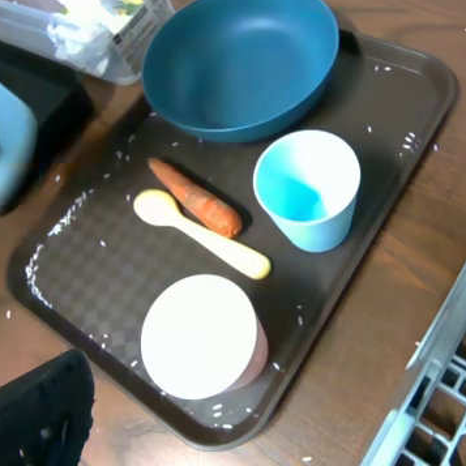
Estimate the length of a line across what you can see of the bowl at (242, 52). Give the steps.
Real size ≈ 18.9 cm
Edges: (144, 69), (330, 69)
Size in pixels = 330 - 144 = 186 px
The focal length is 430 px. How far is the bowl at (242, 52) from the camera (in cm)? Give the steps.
Depth = focal length × real size / size in pixels = 430 × 18.9 / 186 = 43.7 cm
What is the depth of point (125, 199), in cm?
42.3
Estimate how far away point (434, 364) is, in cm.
22.5
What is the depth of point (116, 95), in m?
0.49
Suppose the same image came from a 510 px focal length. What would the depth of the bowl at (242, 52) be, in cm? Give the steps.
Depth = focal length × real size / size in pixels = 510 × 18.9 / 186 = 51.8 cm
